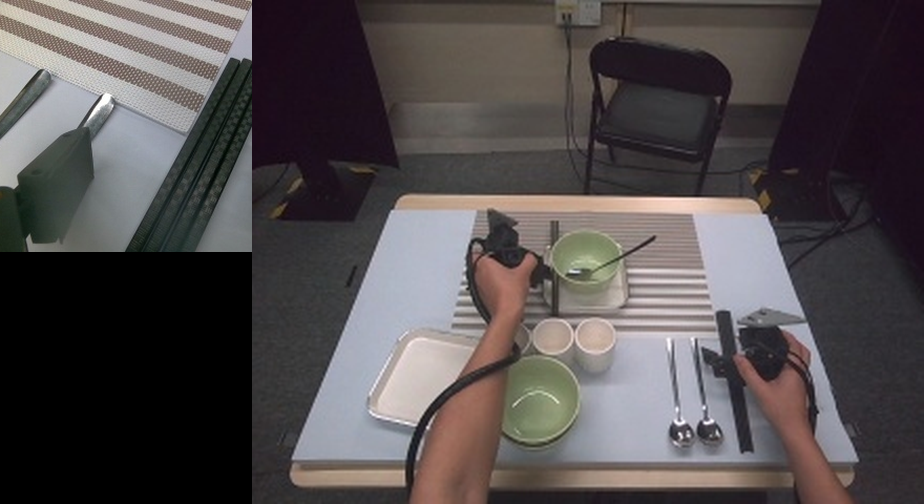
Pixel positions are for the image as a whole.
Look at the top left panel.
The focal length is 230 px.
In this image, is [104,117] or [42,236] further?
[104,117]

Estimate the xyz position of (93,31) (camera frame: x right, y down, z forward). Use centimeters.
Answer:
(-2.1, -6.2, 15.2)

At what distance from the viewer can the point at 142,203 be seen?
96mm

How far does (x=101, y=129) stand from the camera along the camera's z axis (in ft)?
0.38

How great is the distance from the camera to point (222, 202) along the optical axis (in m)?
0.09

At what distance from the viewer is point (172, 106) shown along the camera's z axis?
11.6cm

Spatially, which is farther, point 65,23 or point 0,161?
point 65,23

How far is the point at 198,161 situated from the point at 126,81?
60mm

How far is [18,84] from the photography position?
138mm

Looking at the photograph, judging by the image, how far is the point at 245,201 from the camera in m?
0.09

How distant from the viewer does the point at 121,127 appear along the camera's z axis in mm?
114

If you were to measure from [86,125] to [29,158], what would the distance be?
0.03m

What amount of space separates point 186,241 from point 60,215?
0.05m

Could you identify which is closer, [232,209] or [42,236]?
[42,236]

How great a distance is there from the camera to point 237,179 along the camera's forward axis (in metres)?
0.09

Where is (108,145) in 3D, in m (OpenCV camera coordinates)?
(-0.008, 0.009, 0.111)

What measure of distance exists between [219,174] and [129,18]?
0.12m
